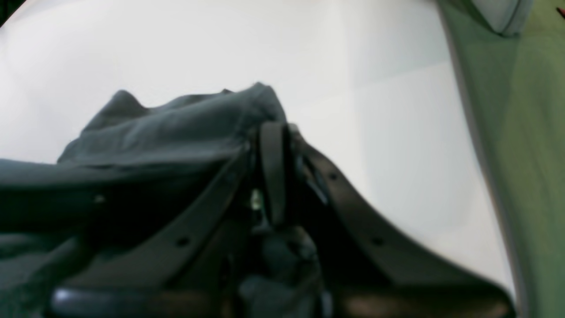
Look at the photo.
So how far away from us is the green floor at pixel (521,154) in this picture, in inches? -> 7.7
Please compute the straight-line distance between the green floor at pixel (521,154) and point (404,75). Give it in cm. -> 13.0
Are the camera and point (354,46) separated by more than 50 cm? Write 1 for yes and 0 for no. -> 0
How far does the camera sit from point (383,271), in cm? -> 4.9
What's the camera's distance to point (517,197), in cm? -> 17.8
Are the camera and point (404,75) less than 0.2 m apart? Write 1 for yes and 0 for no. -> 0
